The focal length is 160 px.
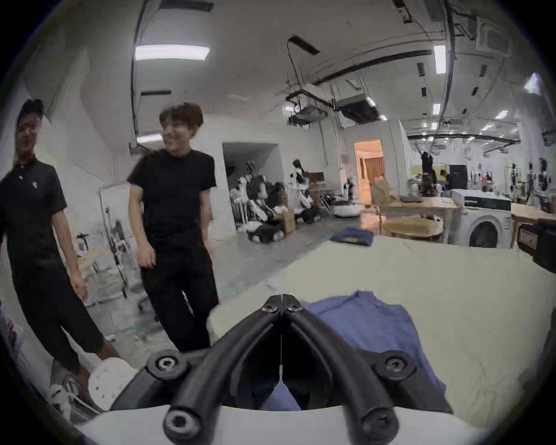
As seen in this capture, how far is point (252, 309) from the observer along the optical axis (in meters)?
0.547

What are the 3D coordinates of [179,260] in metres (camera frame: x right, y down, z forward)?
(-0.437, 0.168, 0.636)

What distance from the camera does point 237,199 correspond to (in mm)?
2999

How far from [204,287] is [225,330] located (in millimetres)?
299

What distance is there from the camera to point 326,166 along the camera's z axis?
19.647 ft

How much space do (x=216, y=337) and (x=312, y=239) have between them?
2489 millimetres

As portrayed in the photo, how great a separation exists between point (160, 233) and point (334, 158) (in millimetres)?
6259

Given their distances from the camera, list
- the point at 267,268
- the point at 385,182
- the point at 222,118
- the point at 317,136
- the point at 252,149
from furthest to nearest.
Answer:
the point at 317,136 → the point at 252,149 → the point at 222,118 → the point at 267,268 → the point at 385,182

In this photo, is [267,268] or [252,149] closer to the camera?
[267,268]

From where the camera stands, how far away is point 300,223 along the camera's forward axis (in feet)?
12.735

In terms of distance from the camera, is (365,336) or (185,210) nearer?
(365,336)

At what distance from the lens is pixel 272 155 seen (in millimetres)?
5092

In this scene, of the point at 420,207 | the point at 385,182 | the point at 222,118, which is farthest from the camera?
the point at 222,118

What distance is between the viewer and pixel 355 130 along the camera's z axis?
17.481ft

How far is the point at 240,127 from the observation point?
3953 mm

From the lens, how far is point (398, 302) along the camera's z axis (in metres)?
0.433

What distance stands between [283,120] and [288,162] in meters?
1.869

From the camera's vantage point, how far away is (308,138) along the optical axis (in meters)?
5.594

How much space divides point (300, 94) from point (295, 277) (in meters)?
4.792

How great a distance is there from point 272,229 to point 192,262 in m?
2.137

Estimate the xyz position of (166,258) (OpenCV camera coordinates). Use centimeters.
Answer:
(-48.6, 15.4, 59.8)

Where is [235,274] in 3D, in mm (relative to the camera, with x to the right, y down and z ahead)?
(-580, 689, 2107)
